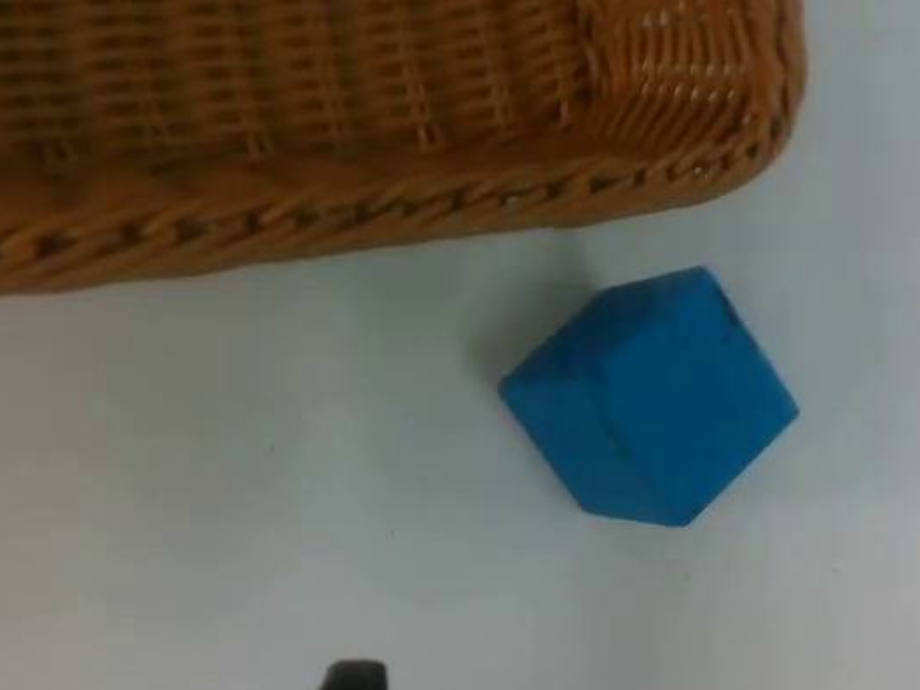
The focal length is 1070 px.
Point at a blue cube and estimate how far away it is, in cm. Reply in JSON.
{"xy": [652, 397], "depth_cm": 26.8}
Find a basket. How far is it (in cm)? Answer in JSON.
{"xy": [51, 144], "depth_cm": 25.5}
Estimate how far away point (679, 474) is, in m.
0.271
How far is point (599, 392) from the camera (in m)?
0.267
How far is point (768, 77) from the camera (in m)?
0.267
